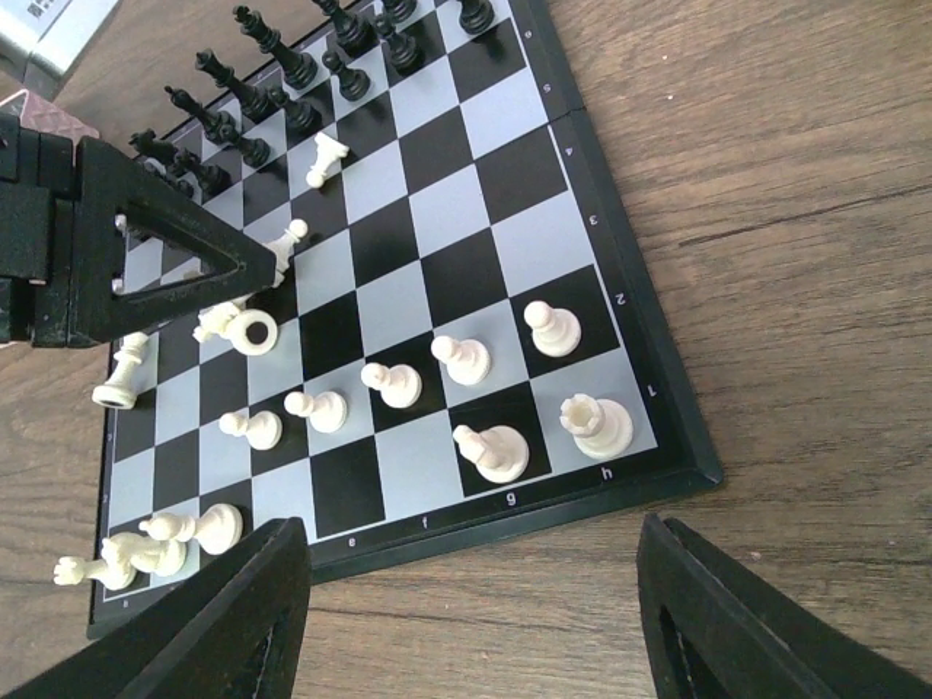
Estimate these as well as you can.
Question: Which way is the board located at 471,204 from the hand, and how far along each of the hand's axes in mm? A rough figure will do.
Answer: left: 1, up: 29, forward: 154

